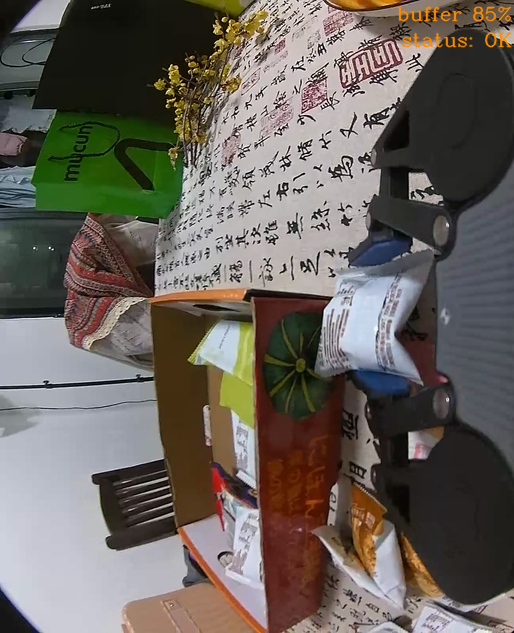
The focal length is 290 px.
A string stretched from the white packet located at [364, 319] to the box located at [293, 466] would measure 96 mm.
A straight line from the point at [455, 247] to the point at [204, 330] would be 332 mm long.
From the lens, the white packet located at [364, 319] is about 117 mm away.
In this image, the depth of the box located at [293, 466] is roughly 154 mm.
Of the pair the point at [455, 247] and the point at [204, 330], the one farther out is the point at [204, 330].
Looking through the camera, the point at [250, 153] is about 273 mm away.
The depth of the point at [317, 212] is 201 mm.
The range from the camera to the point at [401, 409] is 72 mm.
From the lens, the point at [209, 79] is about 319 mm away.
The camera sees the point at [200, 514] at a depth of 345 mm.
